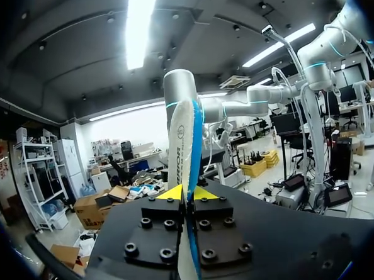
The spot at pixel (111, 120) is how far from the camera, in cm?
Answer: 443.1 centimetres from the camera.
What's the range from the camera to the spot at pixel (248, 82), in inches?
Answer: It's 193.1 inches away.
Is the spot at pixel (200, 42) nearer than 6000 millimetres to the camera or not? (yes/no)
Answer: yes
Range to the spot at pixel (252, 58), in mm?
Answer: Maybe 2736 millimetres.
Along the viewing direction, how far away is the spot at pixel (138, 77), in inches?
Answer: It's 150.0 inches away.
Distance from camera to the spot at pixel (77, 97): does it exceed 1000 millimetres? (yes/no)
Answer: yes
